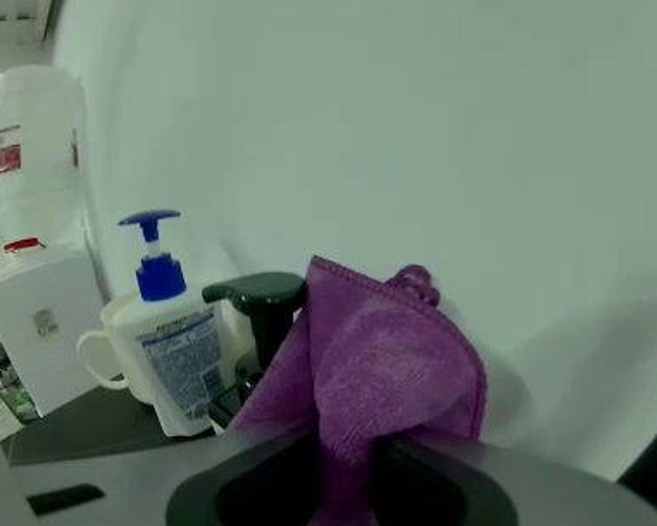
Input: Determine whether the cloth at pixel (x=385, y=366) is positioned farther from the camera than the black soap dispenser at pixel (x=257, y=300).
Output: no
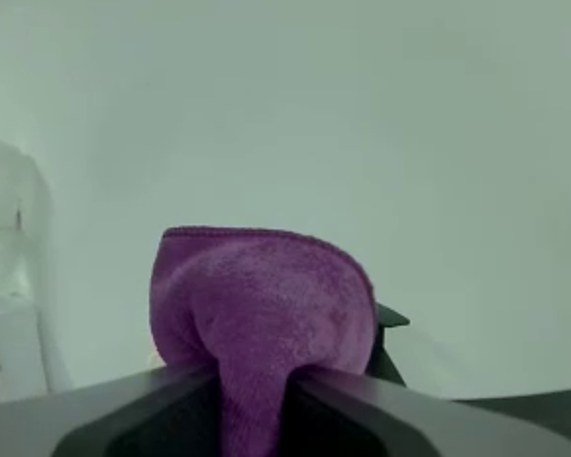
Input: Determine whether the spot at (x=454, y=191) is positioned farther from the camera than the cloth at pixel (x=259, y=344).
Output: yes
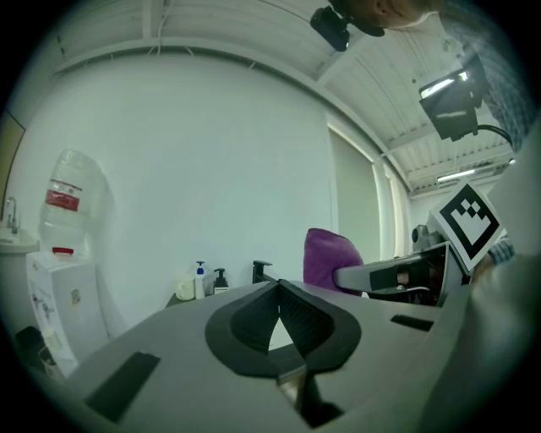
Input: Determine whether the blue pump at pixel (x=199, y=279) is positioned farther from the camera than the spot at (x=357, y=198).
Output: no
